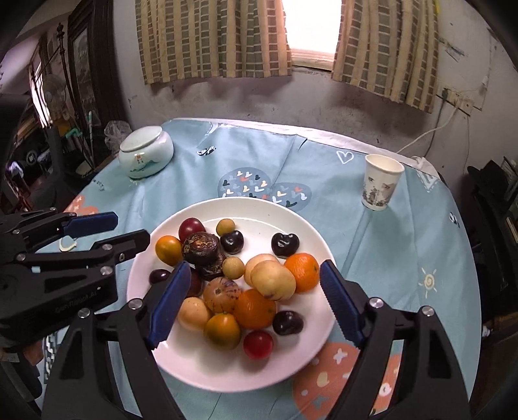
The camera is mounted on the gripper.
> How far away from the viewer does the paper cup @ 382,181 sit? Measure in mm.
268 millimeters
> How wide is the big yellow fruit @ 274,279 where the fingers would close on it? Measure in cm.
4.6 centimeters
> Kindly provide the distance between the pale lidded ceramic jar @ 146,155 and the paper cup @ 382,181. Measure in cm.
44.4 centimeters
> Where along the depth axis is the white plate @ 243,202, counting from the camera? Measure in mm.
292 millimeters
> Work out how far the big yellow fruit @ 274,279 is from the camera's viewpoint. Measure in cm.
17.3 centimeters
